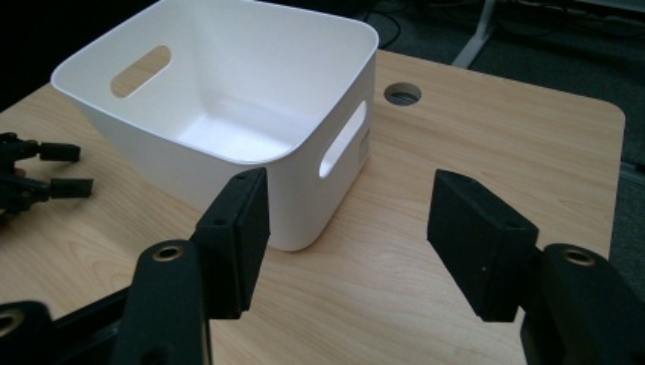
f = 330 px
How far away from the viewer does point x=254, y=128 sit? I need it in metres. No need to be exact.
0.43 m, roughly.
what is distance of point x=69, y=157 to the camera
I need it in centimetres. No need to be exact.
Point x=69, y=157 sits about 42 cm away.
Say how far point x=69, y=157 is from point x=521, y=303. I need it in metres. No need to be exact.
About 0.51 m.
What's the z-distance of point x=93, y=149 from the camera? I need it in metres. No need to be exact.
Depth: 0.44 m.
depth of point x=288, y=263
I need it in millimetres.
Depth: 318 mm.
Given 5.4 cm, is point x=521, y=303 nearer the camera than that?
no
